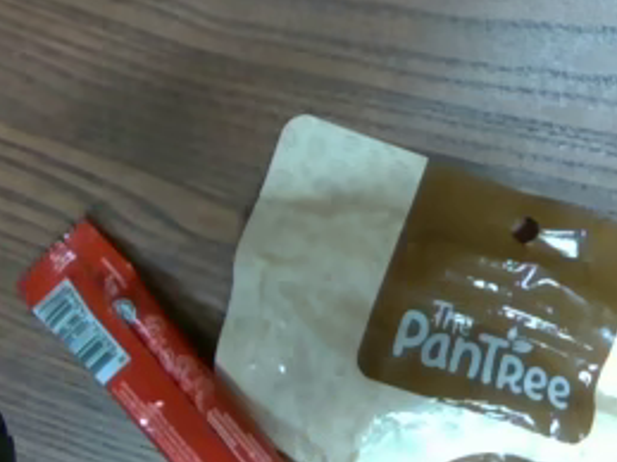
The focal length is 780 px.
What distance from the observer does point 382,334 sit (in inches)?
8.73

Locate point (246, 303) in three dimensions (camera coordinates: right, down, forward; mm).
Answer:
(-18, 21, 235)

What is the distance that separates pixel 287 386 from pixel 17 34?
13.1 cm

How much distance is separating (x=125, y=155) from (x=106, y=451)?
0.097m

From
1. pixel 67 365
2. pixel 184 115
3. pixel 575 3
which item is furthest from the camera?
pixel 67 365

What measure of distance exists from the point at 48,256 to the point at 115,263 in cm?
2.1

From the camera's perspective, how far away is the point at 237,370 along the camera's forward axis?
0.238 metres

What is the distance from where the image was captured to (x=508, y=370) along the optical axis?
0.714 feet

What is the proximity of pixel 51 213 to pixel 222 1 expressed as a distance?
84 mm

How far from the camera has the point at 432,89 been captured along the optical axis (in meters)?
0.226

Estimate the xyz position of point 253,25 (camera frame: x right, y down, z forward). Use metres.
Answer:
(-0.016, -0.061, 0.228)

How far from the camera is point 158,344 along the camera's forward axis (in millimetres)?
240

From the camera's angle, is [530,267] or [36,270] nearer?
[530,267]

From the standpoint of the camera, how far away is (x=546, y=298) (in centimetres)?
21.8

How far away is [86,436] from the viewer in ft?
0.870

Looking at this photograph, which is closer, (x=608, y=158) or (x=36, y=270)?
(x=608, y=158)

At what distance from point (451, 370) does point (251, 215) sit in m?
0.074

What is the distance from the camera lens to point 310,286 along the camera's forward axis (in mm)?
227

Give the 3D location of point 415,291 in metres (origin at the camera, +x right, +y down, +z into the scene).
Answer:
(0.031, 0.017, 0.221)

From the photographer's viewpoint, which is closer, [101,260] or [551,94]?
[551,94]

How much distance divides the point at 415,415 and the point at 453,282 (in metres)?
0.039

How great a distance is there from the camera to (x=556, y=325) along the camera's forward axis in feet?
0.714

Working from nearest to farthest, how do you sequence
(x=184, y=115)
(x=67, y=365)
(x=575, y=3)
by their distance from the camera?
(x=575, y=3) < (x=184, y=115) < (x=67, y=365)
